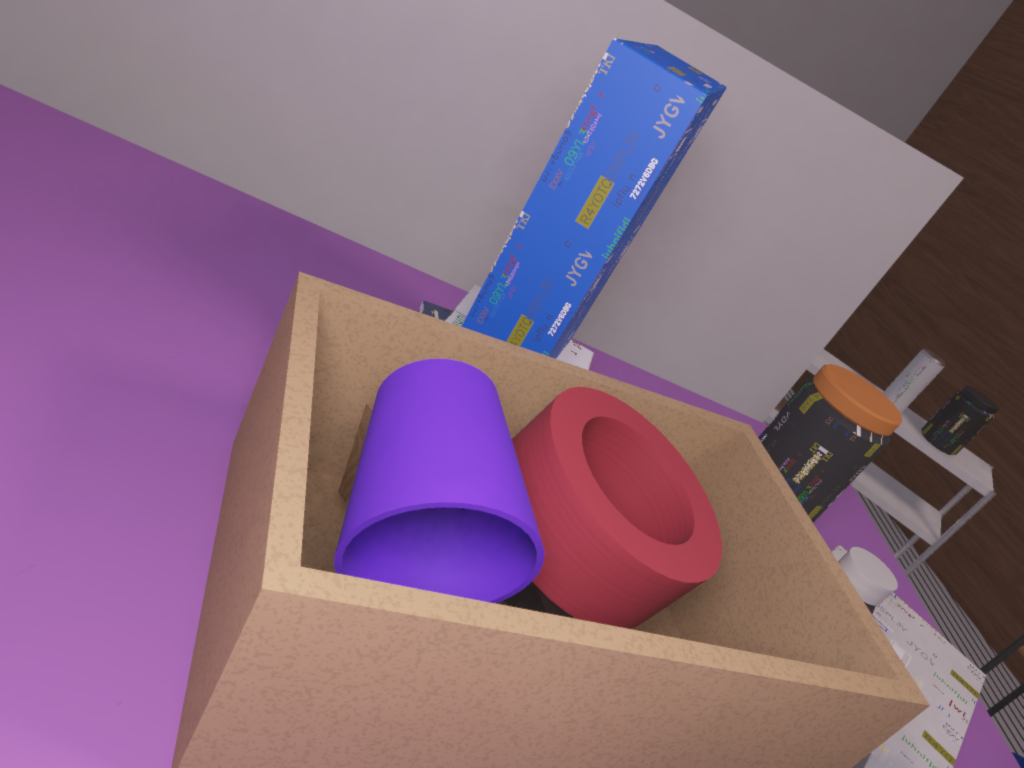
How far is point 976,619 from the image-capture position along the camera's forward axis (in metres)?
2.683

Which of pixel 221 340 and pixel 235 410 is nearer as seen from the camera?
pixel 235 410

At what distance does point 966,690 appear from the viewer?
0.574 meters

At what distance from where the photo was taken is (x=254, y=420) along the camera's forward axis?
0.378 m

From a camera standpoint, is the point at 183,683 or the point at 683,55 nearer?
the point at 183,683

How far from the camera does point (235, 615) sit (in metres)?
0.260

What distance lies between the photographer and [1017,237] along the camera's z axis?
115.31 inches

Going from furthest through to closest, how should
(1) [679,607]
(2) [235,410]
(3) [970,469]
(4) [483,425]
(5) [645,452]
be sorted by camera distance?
1. (3) [970,469]
2. (1) [679,607]
3. (2) [235,410]
4. (5) [645,452]
5. (4) [483,425]

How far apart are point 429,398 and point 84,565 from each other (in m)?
0.176

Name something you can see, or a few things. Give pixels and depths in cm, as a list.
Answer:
- box [593, 195]: 44.6 cm

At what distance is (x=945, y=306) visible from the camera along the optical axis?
122.98 inches

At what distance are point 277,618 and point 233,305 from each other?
0.363m

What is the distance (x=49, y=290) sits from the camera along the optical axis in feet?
1.558

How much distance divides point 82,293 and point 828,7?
337.7 cm

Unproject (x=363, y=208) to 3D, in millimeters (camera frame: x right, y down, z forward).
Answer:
(-169, -200, 876)

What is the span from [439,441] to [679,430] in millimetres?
229

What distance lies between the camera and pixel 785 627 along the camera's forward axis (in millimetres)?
418

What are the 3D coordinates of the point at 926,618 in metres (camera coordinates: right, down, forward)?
(0.361, 0.204, 0.670)
